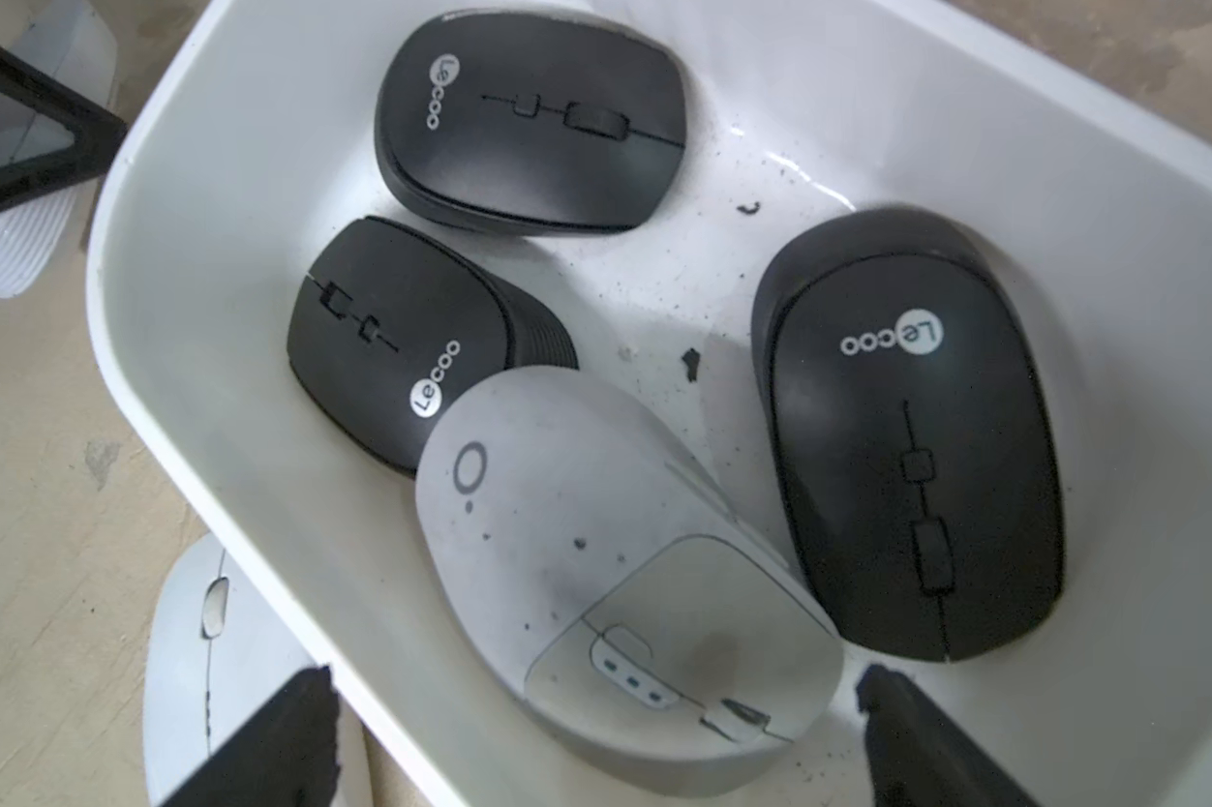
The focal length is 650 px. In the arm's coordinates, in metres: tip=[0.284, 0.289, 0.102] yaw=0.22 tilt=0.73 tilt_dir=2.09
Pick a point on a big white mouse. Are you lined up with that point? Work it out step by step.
Big white mouse: at (638, 616)
Going straight down, the gripper lands at: (649, 658)
Error right in the picture ~ -0.001 m
Error up in the picture ~ 0.007 m
Picture right, in the arm's axes = (cos(yaw), sin(yaw)) = (cos(0.22), sin(0.22)) = (0.976, 0.218)
Picture up, in the arm's axes = (-sin(yaw), cos(yaw)) = (-0.218, 0.976)
Move = error right * picture right + error up * picture up = -0.001 * (0.976, 0.218) + 0.007 * (-0.218, 0.976) = (-0.003, 0.007) m
Target = tip + move = (0.284, 0.289) + (-0.003, 0.007) = (0.281, 0.296) m
Distance to move = sqrt((-0.003)**2 + 0.007**2) = 0.008 m
Lined up (within 0.02 m)? 0.008 < 0.02, so yes
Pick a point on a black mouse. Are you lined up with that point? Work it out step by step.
Black mouse: at (890, 345)
Going straight down, the gripper lands at: (649, 658)
Error right in the picture ~ 0.052 m
Error up in the picture ~ 0.060 m
Picture right, in the arm's axes = (cos(yaw), sin(yaw)) = (cos(0.22), sin(0.22)) = (0.976, 0.218)
Picture up, in the arm's axes = (-sin(yaw), cos(yaw)) = (-0.218, 0.976)
Move = error right * picture right + error up * picture up = 0.052 * (0.976, 0.218) + 0.060 * (-0.218, 0.976) = (0.038, 0.070) m
Target = tip + move = (0.284, 0.289) + (0.038, 0.070) = (0.322, 0.359) m
Distance to move = sqrt(0.038**2 + 0.070**2) = 0.080 m
Lined up (within 0.02 m)? 0.080 >= 0.02, so no
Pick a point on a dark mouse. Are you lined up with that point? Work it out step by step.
Dark mouse: at (406, 326)
Going straight down, the gripper lands at: (649, 658)
Error right in the picture ~ -0.069 m
Error up in the picture ~ 0.071 m
Picture right, in the arm's axes = (cos(yaw), sin(yaw)) = (cos(0.22), sin(0.22)) = (0.976, 0.218)
Picture up, in the arm's axes = (-sin(yaw), cos(yaw)) = (-0.218, 0.976)
Move = error right * picture right + error up * picture up = -0.069 * (0.976, 0.218) + 0.071 * (-0.218, 0.976) = (-0.083, 0.054) m
Target = tip + move = (0.284, 0.289) + (-0.083, 0.054) = (0.201, 0.343) m
Distance to move = sqrt((-0.083)**2 + 0.054**2) = 0.099 m
Lined up (within 0.02 m)? 0.099 >= 0.02, so no
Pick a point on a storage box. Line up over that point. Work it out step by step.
Storage box: at (1186, 302)
Going straight down, the gripper lands at: (649, 658)
Error right in the picture ~ 0.101 m
Error up in the picture ~ 0.062 m
Picture right, in the arm's axes = (cos(yaw), sin(yaw)) = (cos(0.22), sin(0.22)) = (0.976, 0.218)
Picture up, in the arm's axes = (-sin(yaw), cos(yaw)) = (-0.218, 0.976)
Move = error right * picture right + error up * picture up = 0.101 * (0.976, 0.218) + 0.062 * (-0.218, 0.976) = (0.085, 0.083) m
Target = tip + move = (0.284, 0.289) + (0.085, 0.083) = (0.369, 0.372) m
Distance to move = sqrt(0.085**2 + 0.083**2) = 0.119 m
Lined up already (within 0.02 m)? 0.119 >= 0.02, so no
